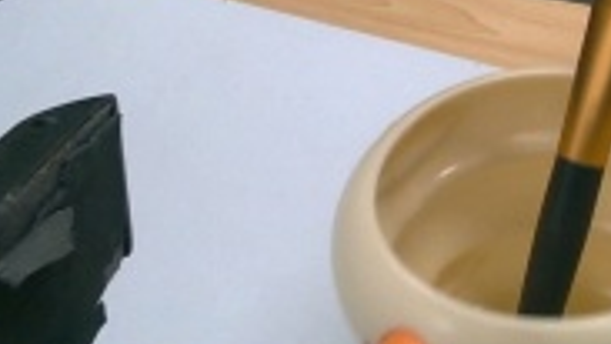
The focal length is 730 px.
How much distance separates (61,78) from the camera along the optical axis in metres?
0.458

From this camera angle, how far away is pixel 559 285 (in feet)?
0.580

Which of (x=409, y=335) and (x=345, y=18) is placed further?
(x=345, y=18)

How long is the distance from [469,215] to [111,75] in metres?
0.292

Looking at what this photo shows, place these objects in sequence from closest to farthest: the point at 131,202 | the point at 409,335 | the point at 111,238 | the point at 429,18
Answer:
the point at 111,238
the point at 409,335
the point at 131,202
the point at 429,18

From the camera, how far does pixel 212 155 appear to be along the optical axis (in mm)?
363

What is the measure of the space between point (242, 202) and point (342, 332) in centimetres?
8.9

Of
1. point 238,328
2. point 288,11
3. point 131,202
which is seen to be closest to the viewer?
point 238,328

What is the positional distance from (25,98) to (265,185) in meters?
0.196

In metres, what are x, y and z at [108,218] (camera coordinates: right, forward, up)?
(-0.024, 0.092, -0.006)

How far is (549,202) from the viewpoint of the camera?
0.577ft

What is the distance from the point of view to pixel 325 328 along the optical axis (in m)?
0.269

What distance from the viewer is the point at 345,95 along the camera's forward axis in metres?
0.371

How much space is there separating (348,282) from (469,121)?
61 millimetres

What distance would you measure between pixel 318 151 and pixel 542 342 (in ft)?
0.715

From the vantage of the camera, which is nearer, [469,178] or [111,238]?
[111,238]

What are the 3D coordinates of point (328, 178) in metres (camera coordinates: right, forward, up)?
(0.011, 0.329, -0.002)

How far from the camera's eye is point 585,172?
0.554ft

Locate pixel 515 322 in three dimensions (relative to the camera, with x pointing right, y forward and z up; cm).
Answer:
(4.0, 13.6, -2.8)

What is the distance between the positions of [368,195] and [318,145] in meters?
0.179

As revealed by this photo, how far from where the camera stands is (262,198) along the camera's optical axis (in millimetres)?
330

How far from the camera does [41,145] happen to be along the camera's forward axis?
0.084m
